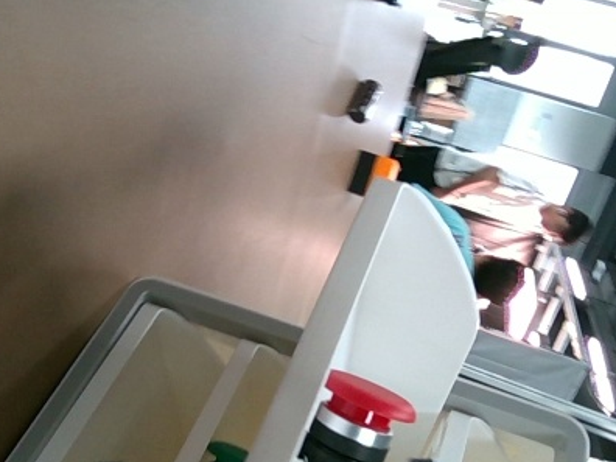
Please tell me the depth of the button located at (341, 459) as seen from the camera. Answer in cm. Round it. 20
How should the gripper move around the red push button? Keep clear of it so it isn't pressed by accident.
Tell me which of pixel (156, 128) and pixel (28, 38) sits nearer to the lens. pixel (28, 38)
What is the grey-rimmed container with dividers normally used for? Holding and sorting items
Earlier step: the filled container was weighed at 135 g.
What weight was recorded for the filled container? 135 g
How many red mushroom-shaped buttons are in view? There is one red mushroom-shaped button.
